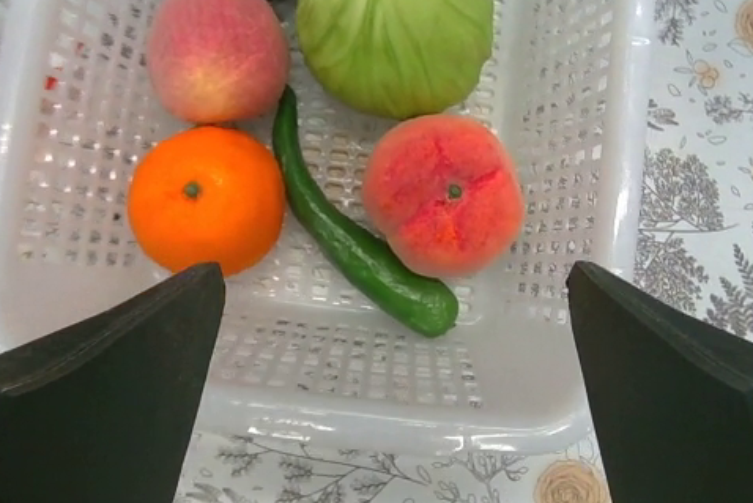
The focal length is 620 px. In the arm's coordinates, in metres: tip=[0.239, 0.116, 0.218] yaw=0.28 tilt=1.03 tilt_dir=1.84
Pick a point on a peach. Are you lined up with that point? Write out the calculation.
Peach: pixel (441, 191)
Spot straight below the gripper: (396, 287)
Error right in the image ~ 0.020 m
Error up in the image ~ 0.042 m
Image right, in the arm's axes = (cos(yaw), sin(yaw)) = (cos(0.28), sin(0.28)) = (0.961, 0.276)
Image up, in the arm's axes = (-sin(yaw), cos(yaw)) = (-0.276, 0.961)
Move = error right * image right + error up * image up = 0.020 * (0.961, 0.276) + 0.042 * (-0.276, 0.961) = (0.008, 0.046) m
Target = tip + move = (0.239, 0.116) + (0.008, 0.046) = (0.247, 0.162) m
Length of the move = sqrt(0.008**2 + 0.046**2) = 0.047 m
Lined up (within 0.02 m)? 0.047 >= 0.02, so no
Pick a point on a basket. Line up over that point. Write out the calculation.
Basket: pixel (312, 368)
Spot straight below the gripper: (396, 287)
Error right in the image ~ -0.037 m
Error up in the image ~ -0.036 m
Image right, in the arm's axes = (cos(yaw), sin(yaw)) = (cos(0.28), sin(0.28)) = (0.961, 0.276)
Image up, in the arm's axes = (-sin(yaw), cos(yaw)) = (-0.276, 0.961)
Move = error right * image right + error up * image up = -0.037 * (0.961, 0.276) + (-0.036) * (-0.276, 0.961) = (-0.026, -0.045) m
Target = tip + move = (0.239, 0.116) + (-0.026, -0.045) = (0.213, 0.071) m
Length of the move = sqrt((-0.026)**2 + (-0.045)**2) = 0.052 m
Already lined up (within 0.02 m)? 0.052 >= 0.02, so no
